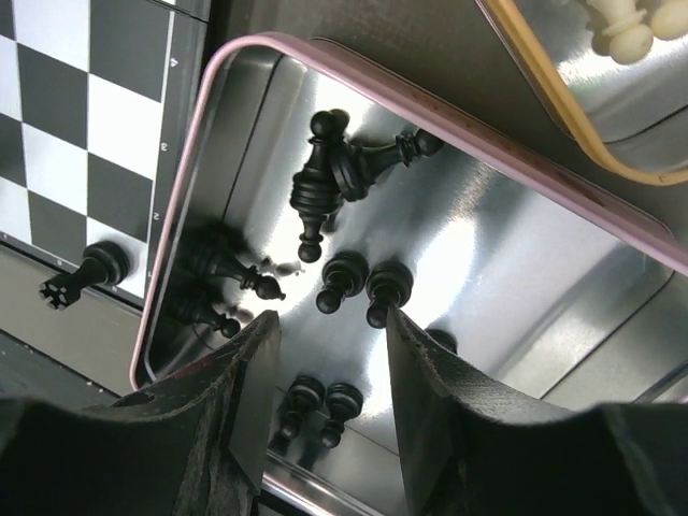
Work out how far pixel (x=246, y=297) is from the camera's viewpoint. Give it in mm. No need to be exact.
229 mm
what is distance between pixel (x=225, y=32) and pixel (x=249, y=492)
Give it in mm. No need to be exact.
170 mm
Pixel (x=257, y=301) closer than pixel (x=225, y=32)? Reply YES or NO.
NO
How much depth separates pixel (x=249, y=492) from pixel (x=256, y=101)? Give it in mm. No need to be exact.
87 mm
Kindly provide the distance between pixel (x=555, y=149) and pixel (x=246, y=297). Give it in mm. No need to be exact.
163 mm
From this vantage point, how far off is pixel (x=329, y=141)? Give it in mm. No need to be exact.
167 mm
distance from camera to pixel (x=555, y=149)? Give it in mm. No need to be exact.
161 mm
